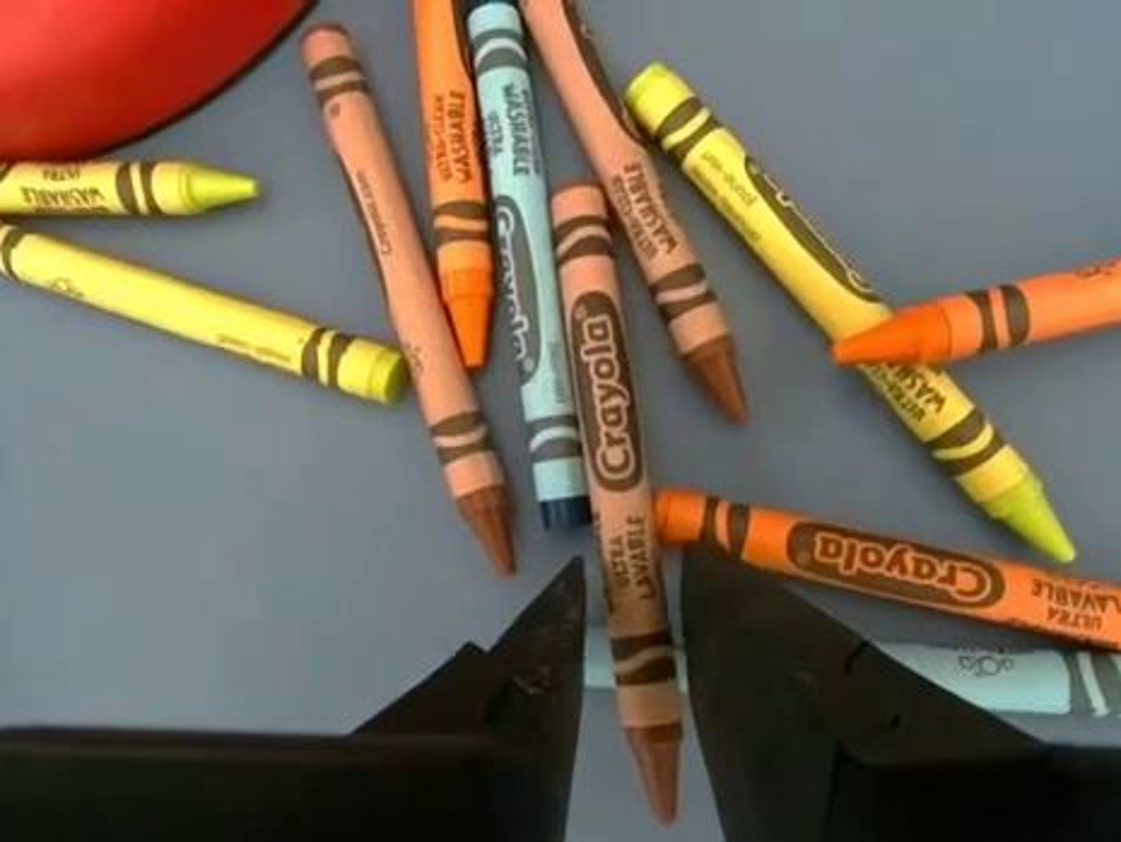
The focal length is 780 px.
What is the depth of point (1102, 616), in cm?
10.3
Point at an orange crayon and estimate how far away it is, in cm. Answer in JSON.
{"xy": [984, 589], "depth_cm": 10.4}
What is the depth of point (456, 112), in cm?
12.0
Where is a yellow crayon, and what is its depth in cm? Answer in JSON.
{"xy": [348, 363], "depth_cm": 11.9}
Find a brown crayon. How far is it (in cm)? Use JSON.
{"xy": [584, 242], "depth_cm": 11.5}
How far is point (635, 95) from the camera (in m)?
0.117
